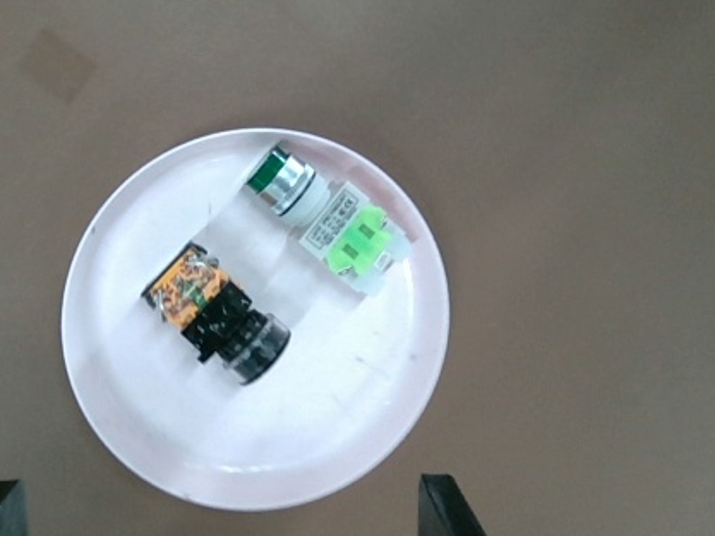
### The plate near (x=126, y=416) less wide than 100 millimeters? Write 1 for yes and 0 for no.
0

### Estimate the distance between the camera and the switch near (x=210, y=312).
298 millimeters from the camera.

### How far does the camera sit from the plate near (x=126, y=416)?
Depth: 323 millimeters.

